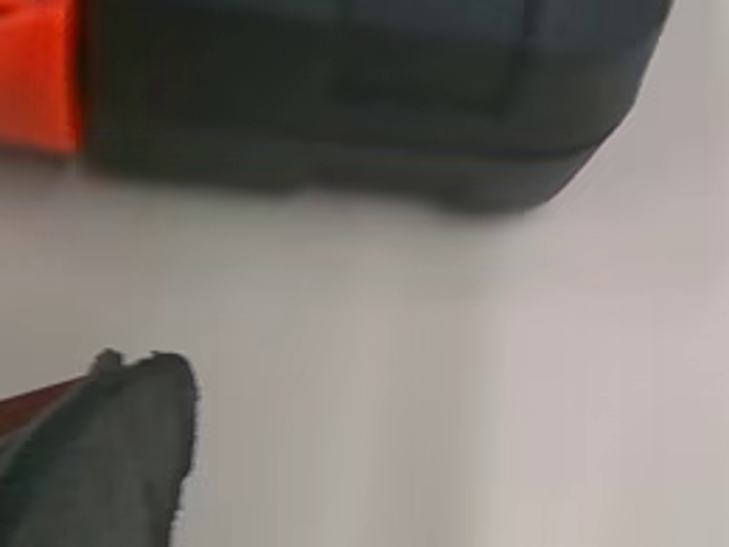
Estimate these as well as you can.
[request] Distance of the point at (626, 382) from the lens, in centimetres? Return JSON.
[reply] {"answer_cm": 23.0}
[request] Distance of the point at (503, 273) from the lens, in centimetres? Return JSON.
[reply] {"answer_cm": 23.8}
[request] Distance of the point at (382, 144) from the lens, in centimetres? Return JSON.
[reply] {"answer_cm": 21.2}
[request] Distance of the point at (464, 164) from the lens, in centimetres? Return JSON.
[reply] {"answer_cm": 21.7}
